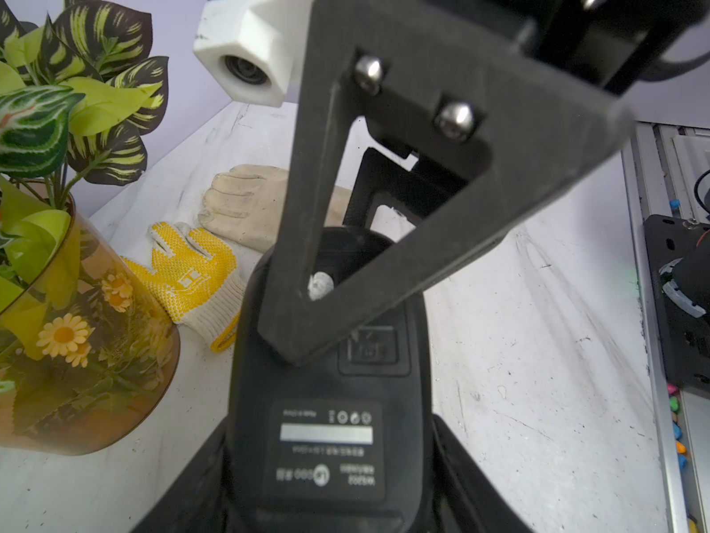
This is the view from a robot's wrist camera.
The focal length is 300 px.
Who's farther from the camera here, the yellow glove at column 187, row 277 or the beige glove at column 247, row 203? the beige glove
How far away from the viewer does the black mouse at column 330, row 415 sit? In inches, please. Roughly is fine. 3 in
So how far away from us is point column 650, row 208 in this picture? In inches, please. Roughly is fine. 15 in
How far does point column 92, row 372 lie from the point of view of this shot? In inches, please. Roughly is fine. 8 in
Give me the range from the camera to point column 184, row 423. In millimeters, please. 265 mm
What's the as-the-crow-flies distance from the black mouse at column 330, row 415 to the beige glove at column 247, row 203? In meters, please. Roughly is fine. 0.38 m
